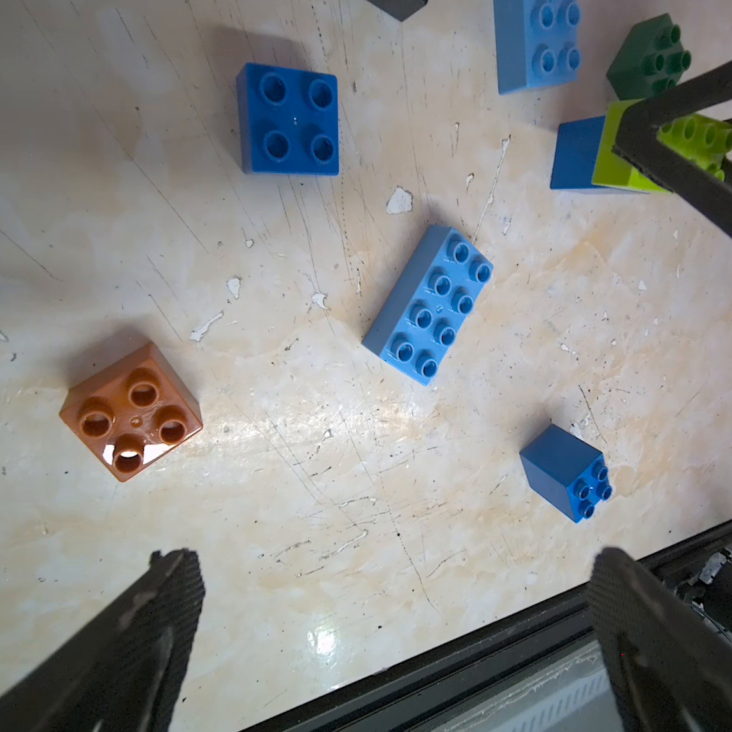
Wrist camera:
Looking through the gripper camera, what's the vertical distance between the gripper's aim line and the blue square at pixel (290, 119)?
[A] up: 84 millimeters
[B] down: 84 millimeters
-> [A]
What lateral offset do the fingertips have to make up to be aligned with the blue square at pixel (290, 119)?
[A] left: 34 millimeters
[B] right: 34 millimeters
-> [A]
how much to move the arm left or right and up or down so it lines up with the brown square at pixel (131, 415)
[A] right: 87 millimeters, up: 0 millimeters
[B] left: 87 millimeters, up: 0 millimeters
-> [B]
